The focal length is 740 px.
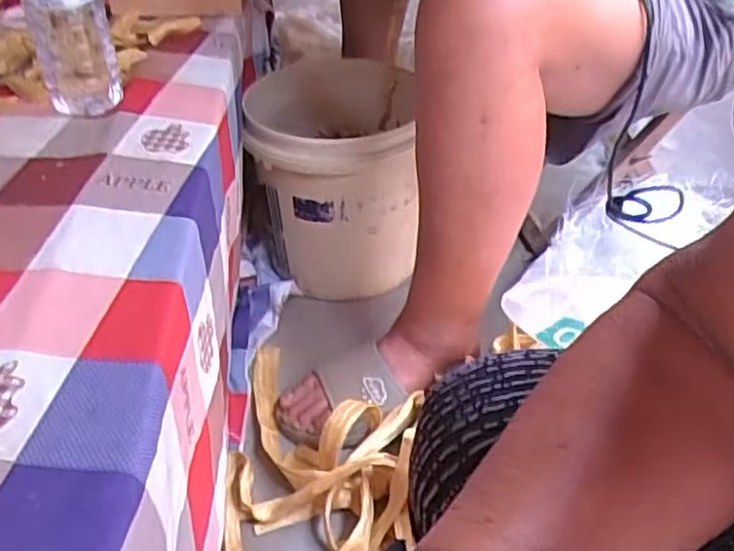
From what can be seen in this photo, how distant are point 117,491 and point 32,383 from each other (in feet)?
0.33

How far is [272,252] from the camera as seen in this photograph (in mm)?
1055

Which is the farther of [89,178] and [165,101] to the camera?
[165,101]

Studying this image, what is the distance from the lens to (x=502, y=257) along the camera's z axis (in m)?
0.83

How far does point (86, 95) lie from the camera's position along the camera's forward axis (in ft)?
2.27

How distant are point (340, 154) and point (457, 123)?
9.52 inches

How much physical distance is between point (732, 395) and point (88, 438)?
30.9cm

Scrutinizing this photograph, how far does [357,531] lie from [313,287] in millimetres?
398

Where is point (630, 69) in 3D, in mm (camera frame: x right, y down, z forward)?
(284, -222, 796)

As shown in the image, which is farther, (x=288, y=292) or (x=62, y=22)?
(x=288, y=292)

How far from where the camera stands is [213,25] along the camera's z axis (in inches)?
32.90

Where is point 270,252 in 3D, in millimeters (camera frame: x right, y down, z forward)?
(-139, -33, 1060)

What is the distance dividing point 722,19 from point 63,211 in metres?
0.71

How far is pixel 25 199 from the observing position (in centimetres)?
57.6

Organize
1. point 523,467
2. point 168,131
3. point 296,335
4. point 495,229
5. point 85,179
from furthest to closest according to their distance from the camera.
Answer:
point 296,335 → point 495,229 → point 168,131 → point 85,179 → point 523,467

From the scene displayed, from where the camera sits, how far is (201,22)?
82.4 cm

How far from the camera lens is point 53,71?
0.68m

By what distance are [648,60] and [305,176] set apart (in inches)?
16.18

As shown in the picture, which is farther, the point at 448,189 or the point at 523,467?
the point at 448,189

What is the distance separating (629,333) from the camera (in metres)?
0.28

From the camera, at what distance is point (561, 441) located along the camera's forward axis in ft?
0.84

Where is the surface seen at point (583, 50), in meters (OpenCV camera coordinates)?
(0.211, -0.220, 0.721)

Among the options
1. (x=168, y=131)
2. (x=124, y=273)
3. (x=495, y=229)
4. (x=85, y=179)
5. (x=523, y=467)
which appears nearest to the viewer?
(x=523, y=467)
